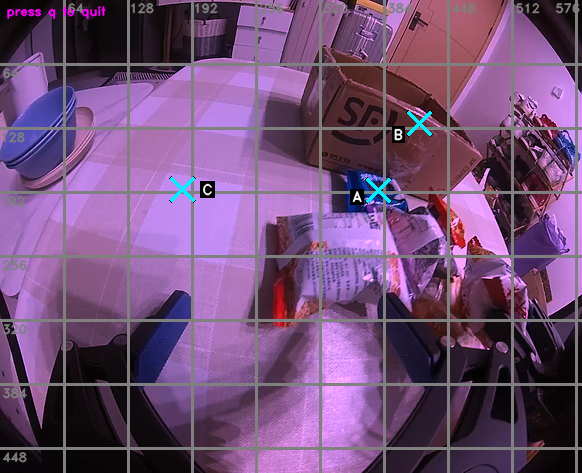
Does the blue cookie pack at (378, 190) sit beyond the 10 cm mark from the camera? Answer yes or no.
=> Yes.
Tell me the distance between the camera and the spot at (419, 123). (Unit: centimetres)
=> 19.3 cm, roughly.
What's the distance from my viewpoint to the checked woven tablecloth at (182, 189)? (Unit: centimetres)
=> The depth is 20.4 cm.
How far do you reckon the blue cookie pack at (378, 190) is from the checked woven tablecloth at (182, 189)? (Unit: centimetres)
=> Straight line: 20.9 cm.
